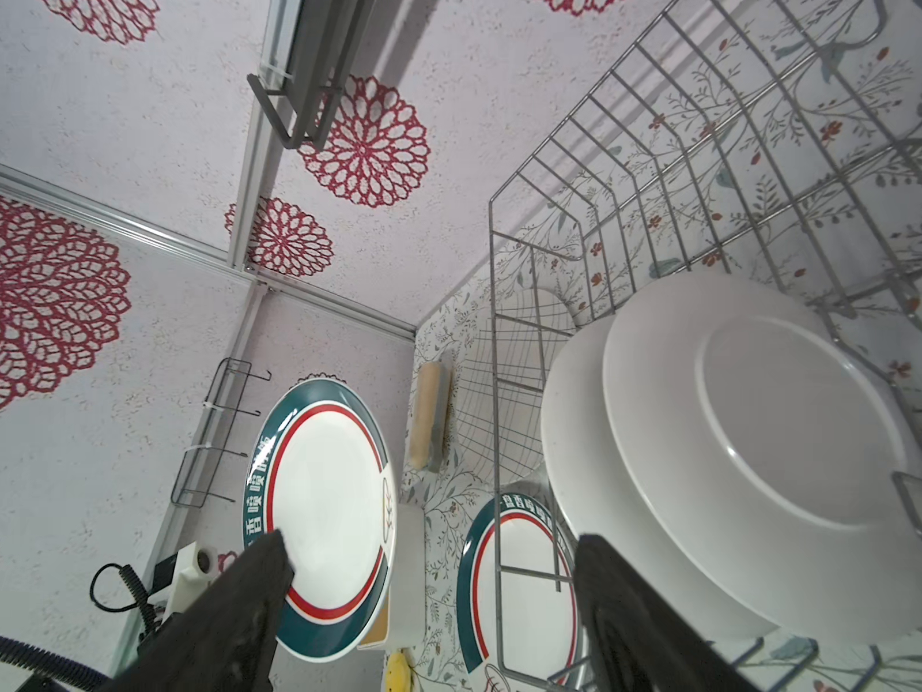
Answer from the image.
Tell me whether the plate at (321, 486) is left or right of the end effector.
Left.
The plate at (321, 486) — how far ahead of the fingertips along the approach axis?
Around 0.191 metres.
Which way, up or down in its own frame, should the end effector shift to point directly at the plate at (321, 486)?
Down.
